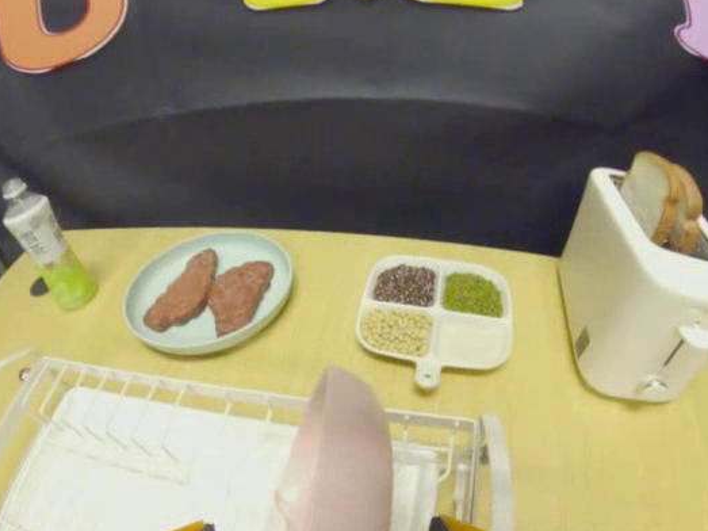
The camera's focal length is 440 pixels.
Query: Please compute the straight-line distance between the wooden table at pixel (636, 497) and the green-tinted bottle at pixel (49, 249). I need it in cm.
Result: Roughly 67 cm
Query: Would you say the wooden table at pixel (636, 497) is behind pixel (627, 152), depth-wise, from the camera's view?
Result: No
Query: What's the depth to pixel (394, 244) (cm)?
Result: Roughly 58 cm
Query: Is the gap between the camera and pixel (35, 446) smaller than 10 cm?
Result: No
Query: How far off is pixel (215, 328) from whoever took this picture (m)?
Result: Roughly 0.44 m
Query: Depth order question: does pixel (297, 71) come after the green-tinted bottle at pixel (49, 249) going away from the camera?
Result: Yes
